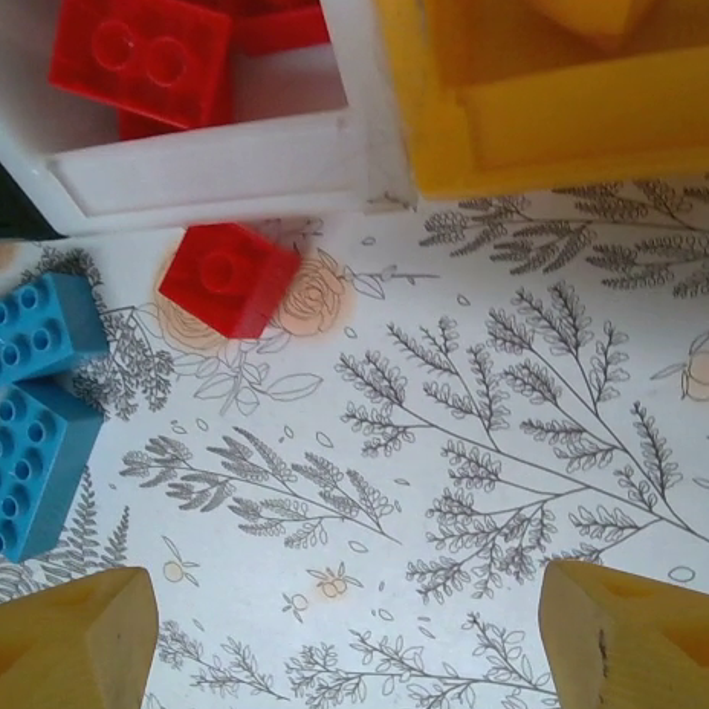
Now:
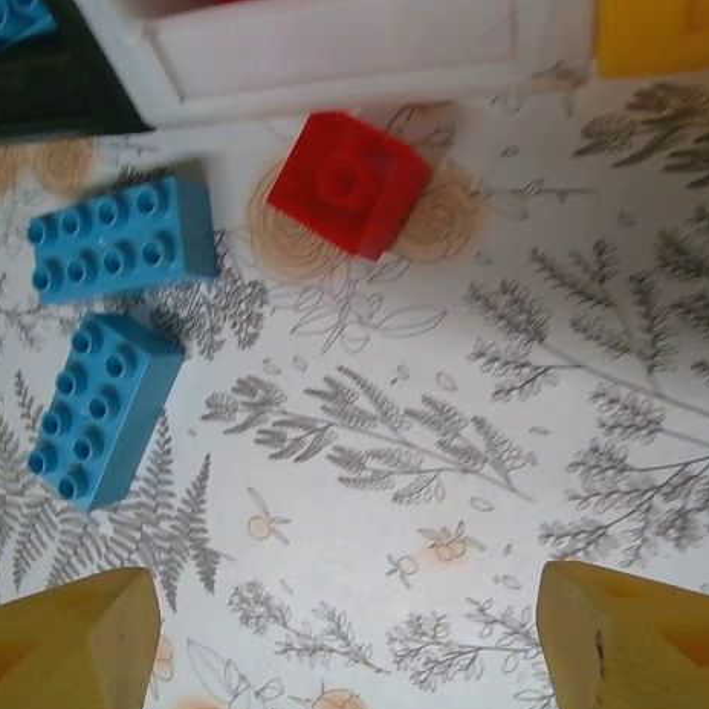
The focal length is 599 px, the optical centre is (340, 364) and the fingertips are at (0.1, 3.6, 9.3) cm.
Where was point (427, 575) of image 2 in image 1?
[316, 610]
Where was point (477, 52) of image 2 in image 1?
[318, 184]
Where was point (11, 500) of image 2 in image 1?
out of view
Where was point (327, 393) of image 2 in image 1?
[226, 450]
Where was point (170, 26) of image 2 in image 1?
[69, 159]
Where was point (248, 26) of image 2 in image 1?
[135, 160]
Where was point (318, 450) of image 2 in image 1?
[221, 501]
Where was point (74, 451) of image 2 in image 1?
[2, 509]
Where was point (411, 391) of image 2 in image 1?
[296, 449]
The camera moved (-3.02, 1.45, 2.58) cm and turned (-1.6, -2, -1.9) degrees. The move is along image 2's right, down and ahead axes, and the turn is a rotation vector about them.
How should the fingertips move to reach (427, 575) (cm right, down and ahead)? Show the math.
Same point in image 1: (316, 610)
Lens distortion: small
Without the rotation = (316, 610) rotated by (1.6, 2, 1.9) degrees = (329, 590)
Parallax in x = 329 - 427 = -98 px
Pixels from centre = 329 - 340 = -11 px
Depth = (focal length * move right - pixels from centre * move ahead) / parallax = (599 * (-3.02) - (-11) * 2.58) / (-98) = (-1808.98 - (-28.38)) / (-98) = -1780.6 / (-98) = 18.2 cm
Right of the camera = (x - centre x) * depth / focal length = (427 - 340) * 18.2 / 599 = 2.6 cm
Down from the camera = (y - centre y) * depth / focal length = (575 - 364) * 18.2 / 599 = 6.4 cm
Offset = (right, down, depth) - fingertips = (2.6, 6.4, 18.2) - (0.1, 3.6, 9.3) = (2.5, 2.8, 8.9) cm
Between the fingers? no
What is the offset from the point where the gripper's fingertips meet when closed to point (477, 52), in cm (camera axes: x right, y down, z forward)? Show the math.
Same point in image 1: (318, 184)
Lens distortion: small
Without the rotation = (318, 184) rotated by (1.6, 2, 1.9) degrees = (345, 165)
Parallax in x = 345 - 477 = -132 px
Pixels from centre = 345 - 340 = 5 px
Depth = (focal length * move right - pixels from centre * move ahead) / parallax = (599 * (-3.02) - 5 * 2.58) / (-132) = (-1808.98 - 12.9) / (-132) = -1821.88 / (-132) = 13.8 cm
Right of the camera = (x - centre x) * depth / focal length = (477 - 340) * 13.8 / 599 = 3.2 cm
Down from the camera = (y - centre y) * depth / focal length = (52 - 364) * 13.8 / 599 = -7.2 cm
Offset = (right, down, depth) - fingertips = (3.2, -7.2, 13.8) - (0.1, 3.6, 9.3) = (3.1, -10.8, 4.5) cm
Between the fingers? no
